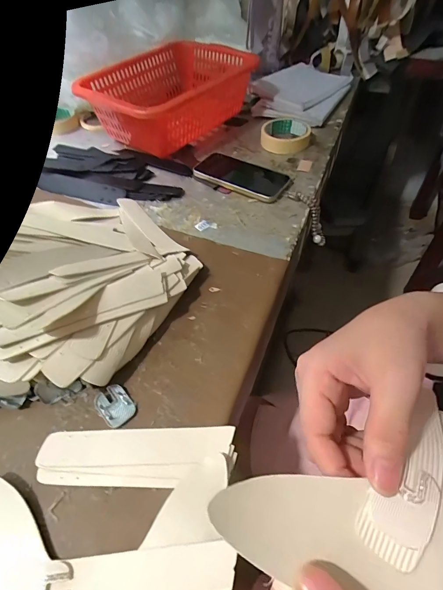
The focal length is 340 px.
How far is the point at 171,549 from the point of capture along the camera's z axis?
26.7cm

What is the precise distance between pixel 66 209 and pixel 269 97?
1.666 ft

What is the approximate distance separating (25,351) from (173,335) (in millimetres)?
149

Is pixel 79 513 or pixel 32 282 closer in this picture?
pixel 79 513

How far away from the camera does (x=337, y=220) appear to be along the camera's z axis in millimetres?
1409

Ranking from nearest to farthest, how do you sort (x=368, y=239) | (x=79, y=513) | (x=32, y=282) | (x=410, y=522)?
(x=410, y=522)
(x=79, y=513)
(x=32, y=282)
(x=368, y=239)

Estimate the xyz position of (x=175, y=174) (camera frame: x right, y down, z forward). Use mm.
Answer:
(-81, -214, 599)

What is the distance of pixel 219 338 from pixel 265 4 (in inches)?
29.06

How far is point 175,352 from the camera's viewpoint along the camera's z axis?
37.6 cm

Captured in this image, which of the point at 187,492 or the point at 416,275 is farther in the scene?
the point at 416,275

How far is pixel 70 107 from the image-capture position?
2.382ft

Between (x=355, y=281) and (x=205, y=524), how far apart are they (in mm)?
1265

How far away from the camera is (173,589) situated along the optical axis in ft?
0.821

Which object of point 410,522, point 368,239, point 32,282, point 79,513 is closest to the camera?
point 410,522

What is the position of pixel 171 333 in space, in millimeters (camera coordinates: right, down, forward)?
(-58, 45, 393)

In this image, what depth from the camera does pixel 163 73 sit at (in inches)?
28.46

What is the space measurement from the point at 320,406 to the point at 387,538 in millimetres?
68

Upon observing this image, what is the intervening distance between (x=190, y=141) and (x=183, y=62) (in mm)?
250

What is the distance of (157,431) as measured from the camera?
32.3 centimetres

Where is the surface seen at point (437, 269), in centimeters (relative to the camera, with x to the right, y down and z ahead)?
(76.8, -9.1, 120.1)

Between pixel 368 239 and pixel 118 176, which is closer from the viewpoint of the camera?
pixel 118 176

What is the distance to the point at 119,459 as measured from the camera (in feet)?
1.003

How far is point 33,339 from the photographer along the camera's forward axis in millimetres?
315
